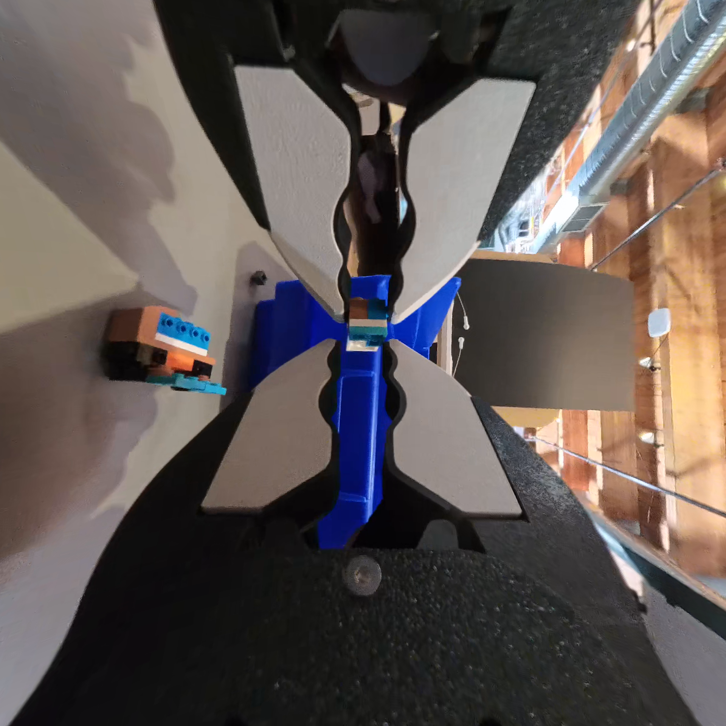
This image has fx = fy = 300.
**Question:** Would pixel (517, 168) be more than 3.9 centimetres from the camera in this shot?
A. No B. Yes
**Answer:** B

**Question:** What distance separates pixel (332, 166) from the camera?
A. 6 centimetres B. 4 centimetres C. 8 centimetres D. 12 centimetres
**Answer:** C

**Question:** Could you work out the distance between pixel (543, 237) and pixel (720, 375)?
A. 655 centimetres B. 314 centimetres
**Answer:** B

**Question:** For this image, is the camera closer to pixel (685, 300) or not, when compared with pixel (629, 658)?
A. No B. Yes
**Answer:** A

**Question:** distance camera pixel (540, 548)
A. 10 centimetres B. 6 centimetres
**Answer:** B

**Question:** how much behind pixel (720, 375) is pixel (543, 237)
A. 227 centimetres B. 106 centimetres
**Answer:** A

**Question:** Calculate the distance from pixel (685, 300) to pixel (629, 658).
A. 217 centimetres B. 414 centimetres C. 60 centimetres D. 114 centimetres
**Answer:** B

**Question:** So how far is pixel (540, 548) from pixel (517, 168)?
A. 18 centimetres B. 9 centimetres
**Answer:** B

